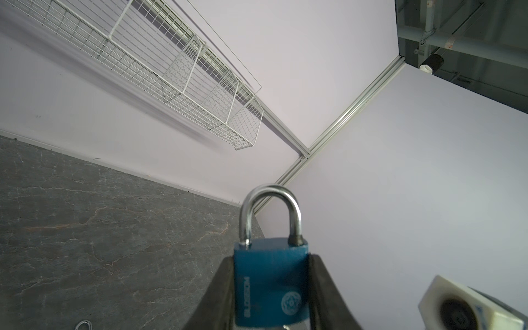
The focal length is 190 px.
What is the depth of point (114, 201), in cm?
43.5
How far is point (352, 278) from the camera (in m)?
0.660
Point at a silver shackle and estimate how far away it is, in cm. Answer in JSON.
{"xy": [264, 190], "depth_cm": 9.4}
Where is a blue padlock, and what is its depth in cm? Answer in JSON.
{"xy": [270, 260], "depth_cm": 8.4}
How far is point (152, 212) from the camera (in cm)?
49.1
